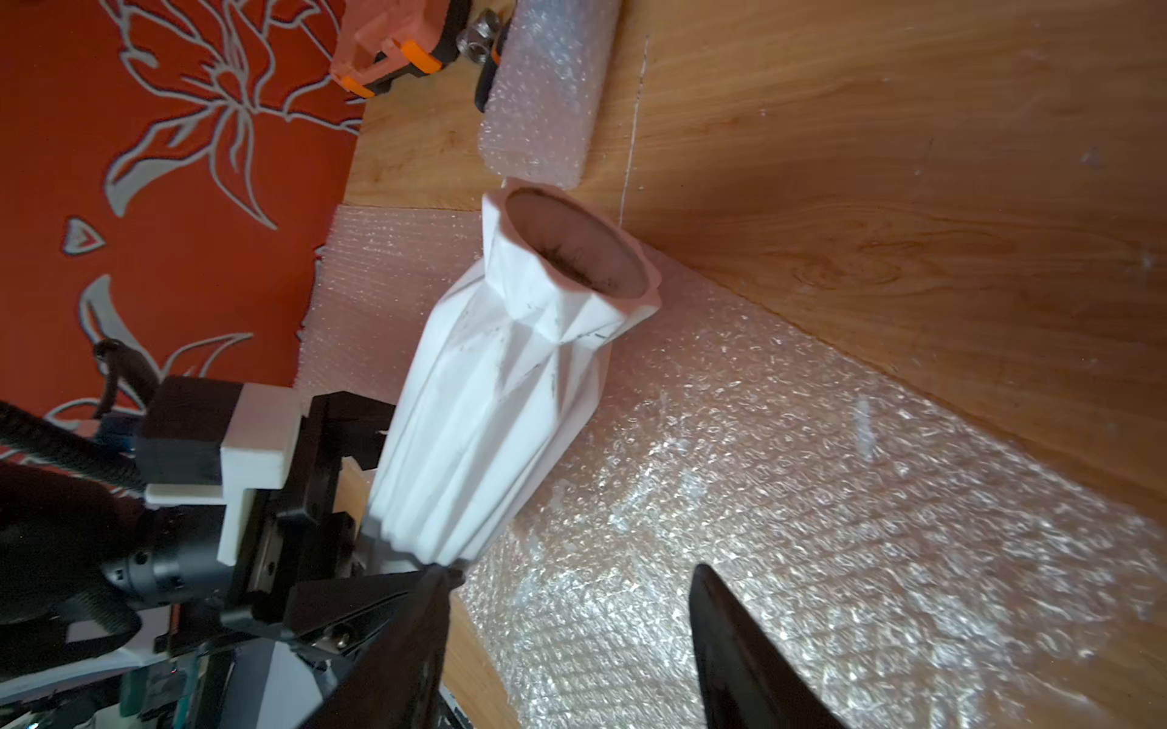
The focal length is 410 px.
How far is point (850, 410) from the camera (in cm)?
19.7
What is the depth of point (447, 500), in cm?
17.1
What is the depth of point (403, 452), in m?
0.174
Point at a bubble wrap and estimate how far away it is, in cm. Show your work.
Position in the image: (549, 82)
Edges: (497, 73), (600, 97)
Size in pixels = √((600 − 497)² + (97 − 73)²) = 106 px
Actual size ≈ 7.7 cm
Distance = focal length × actual size / size in pixels = 410 × 7.7 / 106 = 29.8 cm
